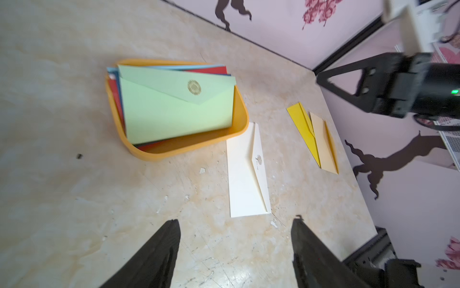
Packing a shelf left to right in the order shown in the photo, does the pale green envelope located at 171,113 go in before or after the cream envelope located at 248,187?
before
Spin the picture half a turn in its own plane. Which side of the cream envelope located at 248,187 is the pale green envelope located at 171,113 on then, left or right?
right
If you index the photo as a matrix with rows counted from the top, does the cream envelope located at 248,187 sit in a later row than the pale green envelope located at 171,113?
yes
